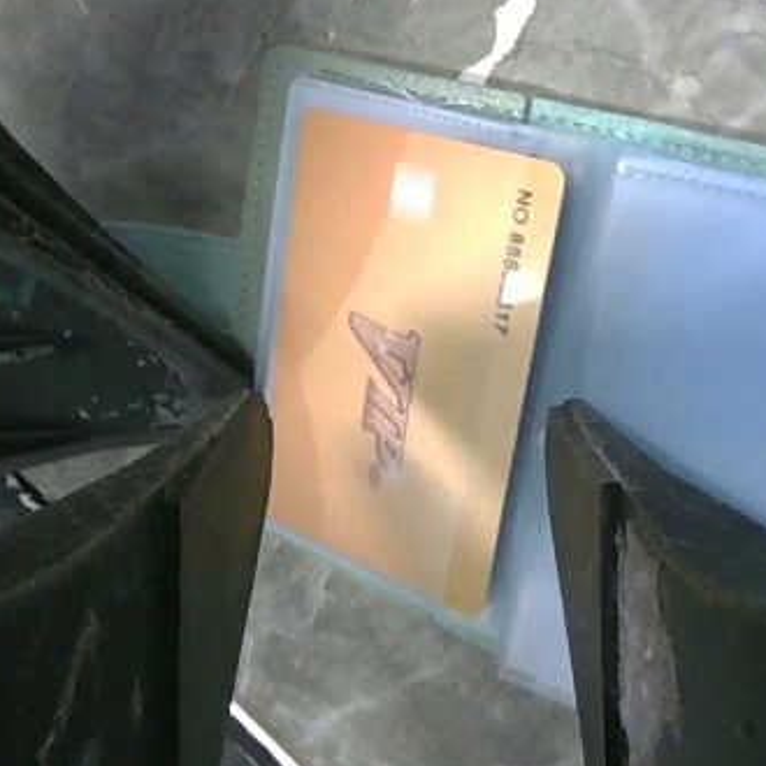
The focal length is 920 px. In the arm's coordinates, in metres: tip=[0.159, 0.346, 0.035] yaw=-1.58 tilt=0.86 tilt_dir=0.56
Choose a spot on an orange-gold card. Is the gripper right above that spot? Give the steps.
Orange-gold card: pixel (421, 235)
Spot straight below the gripper: (468, 387)
Gap right in the image: about -0.010 m
Gap up in the image: about 0.026 m
Image right, in the arm's axes = (cos(yaw), sin(yaw)) = (cos(-1.58), sin(-1.58)) = (-0.009, -1.000)
Image up, in the arm's axes = (-sin(yaw), cos(yaw)) = (1.000, -0.009)
Move = gap right * image right + gap up * image up = -0.010 * (-0.009, -1.000) + 0.026 * (1.000, -0.009) = (0.026, 0.010) m
New position = tip + move = (0.159, 0.346) + (0.026, 0.010) = (0.185, 0.356) m
Length of the move = sqrt(0.026^2 + 0.010^2) = 0.028 m
Lined up (within 0.02 m)? 0.028 >= 0.02, so no
